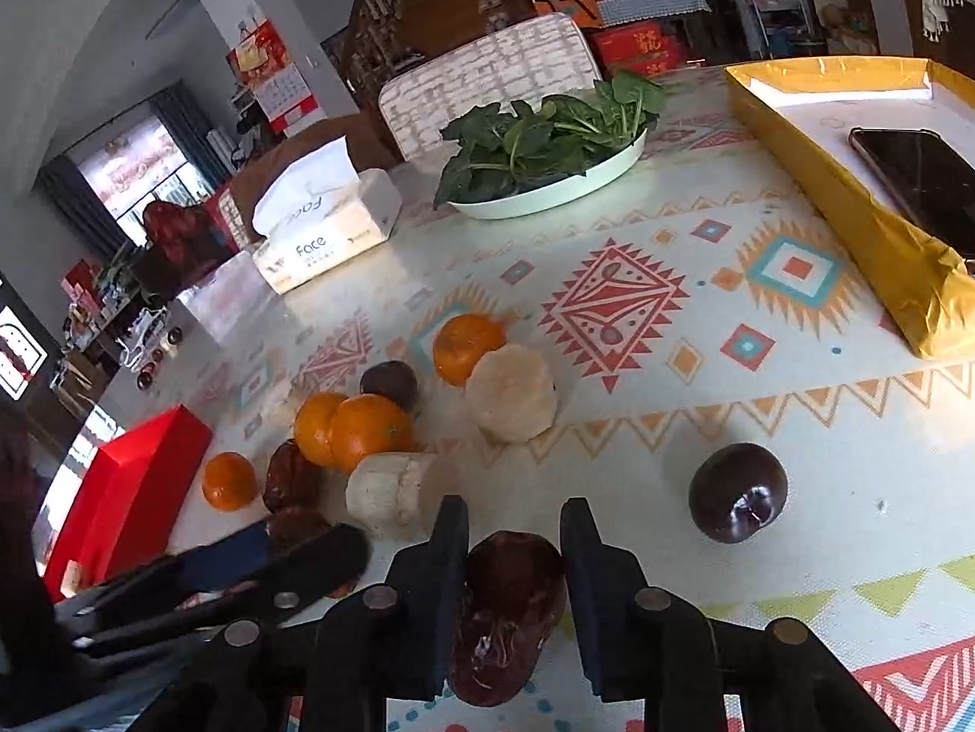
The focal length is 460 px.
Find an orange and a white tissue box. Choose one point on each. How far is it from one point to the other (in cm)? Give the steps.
Orange: at (472, 334), depth ≈ 19.3 cm
White tissue box: at (338, 225), depth ≈ 37.1 cm
Gap in the image plane ≈ 18.3 cm
Depth gap = 37.1 − 19.3 = 17.8 cm
Total distance = √(gap in the image plane² + depth gap²) = √(18.3² + 17.8²) = 25.5 cm
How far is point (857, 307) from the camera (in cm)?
14.7
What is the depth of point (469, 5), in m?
2.751
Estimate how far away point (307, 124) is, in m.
2.140
